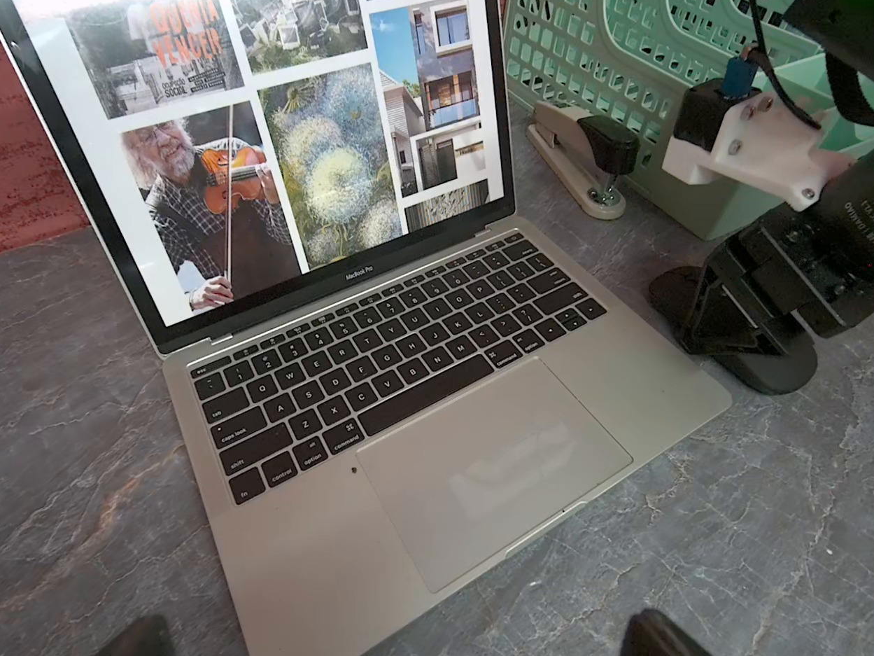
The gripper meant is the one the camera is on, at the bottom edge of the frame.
In gripper coordinates, the offset from the fingertips to the stapler at (580,155) is 16.6 centimeters to the right, 5.6 centimeters up and 40.1 centimeters forward.
The along-axis distance from the fingertips to the flat black mouse at (771,372) works out to 20.5 centimeters.
To grasp the flat black mouse at (771,372), the jaws have to slide right.
